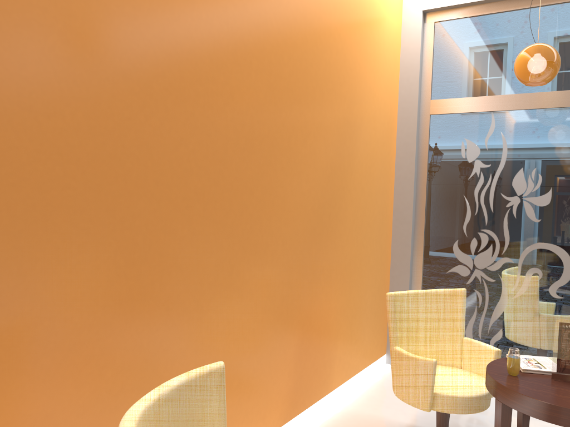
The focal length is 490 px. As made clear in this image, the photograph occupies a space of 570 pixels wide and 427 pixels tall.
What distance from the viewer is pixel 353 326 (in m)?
4.22

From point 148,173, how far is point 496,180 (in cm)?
346

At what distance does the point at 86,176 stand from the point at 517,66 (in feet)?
9.92

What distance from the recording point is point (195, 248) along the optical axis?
96.6 inches

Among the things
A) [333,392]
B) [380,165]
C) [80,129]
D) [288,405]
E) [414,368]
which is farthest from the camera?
[380,165]

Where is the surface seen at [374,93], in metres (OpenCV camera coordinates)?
(0.79, -1.07, 4.36)

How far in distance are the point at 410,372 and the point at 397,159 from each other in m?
2.43

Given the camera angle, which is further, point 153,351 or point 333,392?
point 333,392

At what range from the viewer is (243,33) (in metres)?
2.71

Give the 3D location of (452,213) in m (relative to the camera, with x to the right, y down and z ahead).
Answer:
(1.60, 0.00, 4.72)

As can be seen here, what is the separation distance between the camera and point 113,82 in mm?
1988

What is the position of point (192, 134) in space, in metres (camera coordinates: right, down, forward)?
(-0.45, -0.39, 2.40)

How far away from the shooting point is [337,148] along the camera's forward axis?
3776 millimetres

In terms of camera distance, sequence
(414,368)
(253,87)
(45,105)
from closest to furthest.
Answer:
(45,105) → (253,87) → (414,368)

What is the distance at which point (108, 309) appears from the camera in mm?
2023

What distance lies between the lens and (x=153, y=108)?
2180 millimetres

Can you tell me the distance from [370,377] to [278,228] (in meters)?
2.19

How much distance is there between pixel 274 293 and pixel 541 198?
2.70 meters

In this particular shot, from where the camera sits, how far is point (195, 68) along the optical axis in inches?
94.3

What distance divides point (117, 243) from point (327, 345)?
2222 millimetres

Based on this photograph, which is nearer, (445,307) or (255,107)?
(255,107)

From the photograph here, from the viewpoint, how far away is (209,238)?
255cm

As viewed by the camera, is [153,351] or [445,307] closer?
[153,351]
